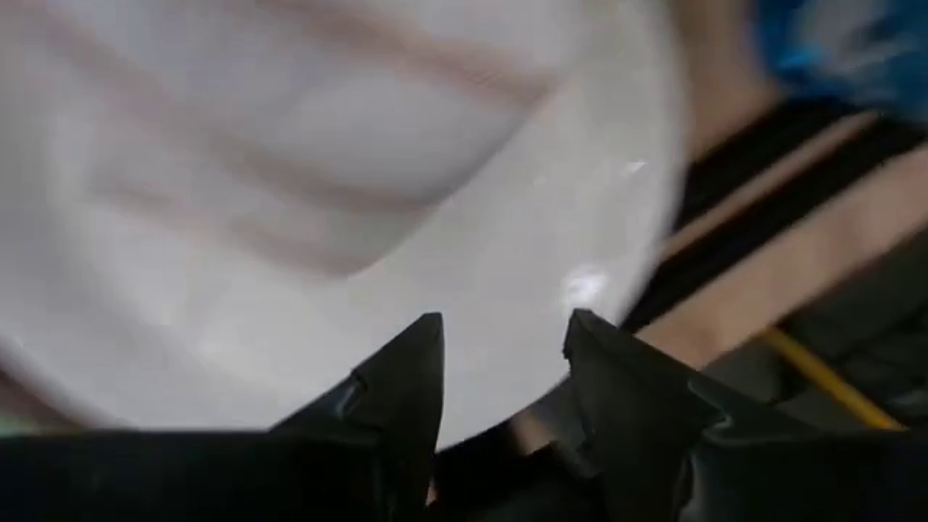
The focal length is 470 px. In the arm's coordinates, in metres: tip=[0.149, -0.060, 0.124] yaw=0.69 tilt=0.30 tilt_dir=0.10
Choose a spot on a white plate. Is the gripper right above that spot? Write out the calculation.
White plate: pixel (334, 189)
Spot straight below the gripper: (416, 164)
Gap right in the picture ≈ -0.038 m
Gap up in the picture ≈ -0.009 m
Picture right, in the arm's axes = (cos(yaw), sin(yaw)) = (cos(0.69), sin(0.69)) = (0.771, 0.637)
Picture up, in the arm's axes = (-sin(yaw), cos(yaw)) = (-0.637, 0.771)
Move = gap right · picture right + gap up · picture up = -0.038 · (0.771, 0.637) + (-0.009) · (-0.637, 0.771) = (-0.024, -0.031) m
Goal = tip + move = (0.149, -0.060) + (-0.024, -0.031) = (0.125, -0.091) m
Length of the move = √((-0.024)² + (-0.031)²) = 0.039 m
Lined up (within 0.02 m)? 0.039 ≥ 0.02, so no
